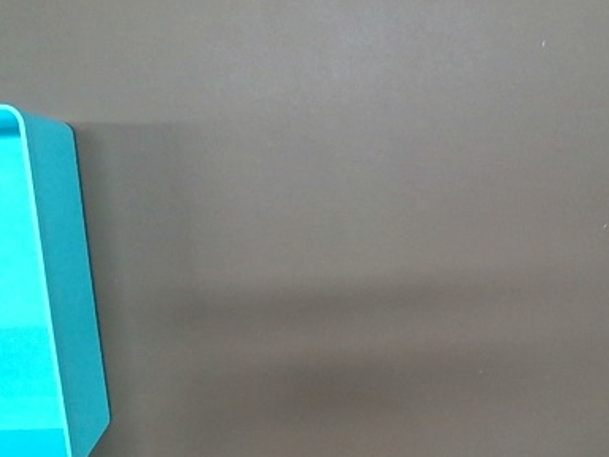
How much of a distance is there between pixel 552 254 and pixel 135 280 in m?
0.397

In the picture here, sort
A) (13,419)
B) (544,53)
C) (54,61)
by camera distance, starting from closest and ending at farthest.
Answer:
1. (544,53)
2. (54,61)
3. (13,419)

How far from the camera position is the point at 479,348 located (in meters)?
0.582

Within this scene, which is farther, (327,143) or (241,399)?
(241,399)

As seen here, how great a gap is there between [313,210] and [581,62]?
0.900 feet

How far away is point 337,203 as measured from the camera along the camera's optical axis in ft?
1.881

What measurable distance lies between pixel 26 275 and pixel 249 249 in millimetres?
216

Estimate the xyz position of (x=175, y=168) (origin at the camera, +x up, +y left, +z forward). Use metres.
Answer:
(0.054, 0.118, 0.581)

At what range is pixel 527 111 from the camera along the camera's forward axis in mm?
547

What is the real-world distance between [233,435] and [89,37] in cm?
39.9

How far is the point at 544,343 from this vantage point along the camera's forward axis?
57.6 cm

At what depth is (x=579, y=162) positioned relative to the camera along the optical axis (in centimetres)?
54.9

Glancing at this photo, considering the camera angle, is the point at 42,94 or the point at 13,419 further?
the point at 13,419

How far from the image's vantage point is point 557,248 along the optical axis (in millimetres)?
561

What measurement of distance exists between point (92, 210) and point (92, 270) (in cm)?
5.8

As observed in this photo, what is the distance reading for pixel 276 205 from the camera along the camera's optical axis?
1.898ft

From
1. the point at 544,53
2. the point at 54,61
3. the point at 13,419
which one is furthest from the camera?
the point at 13,419

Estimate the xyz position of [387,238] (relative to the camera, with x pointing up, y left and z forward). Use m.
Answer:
(-0.010, -0.079, 0.574)

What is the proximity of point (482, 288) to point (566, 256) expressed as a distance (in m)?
0.084

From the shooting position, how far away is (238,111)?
0.569m

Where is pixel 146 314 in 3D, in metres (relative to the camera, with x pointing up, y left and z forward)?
(-0.084, 0.152, 0.605)

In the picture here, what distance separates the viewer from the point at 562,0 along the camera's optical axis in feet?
1.741

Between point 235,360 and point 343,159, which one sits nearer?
point 343,159
